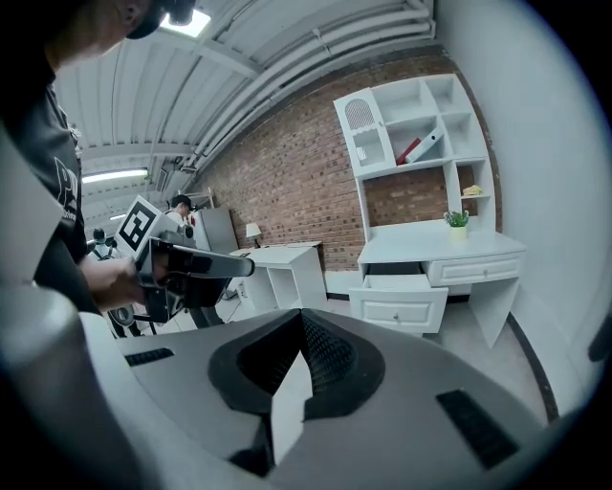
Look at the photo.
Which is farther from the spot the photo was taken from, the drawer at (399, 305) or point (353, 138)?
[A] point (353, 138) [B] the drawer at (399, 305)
[A]
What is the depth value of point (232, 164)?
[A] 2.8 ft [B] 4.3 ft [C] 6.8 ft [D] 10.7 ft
[C]
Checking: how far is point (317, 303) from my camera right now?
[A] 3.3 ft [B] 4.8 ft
[B]
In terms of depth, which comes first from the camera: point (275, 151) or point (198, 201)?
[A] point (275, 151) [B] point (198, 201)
[A]
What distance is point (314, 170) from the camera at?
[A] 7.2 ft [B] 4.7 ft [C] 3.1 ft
[B]
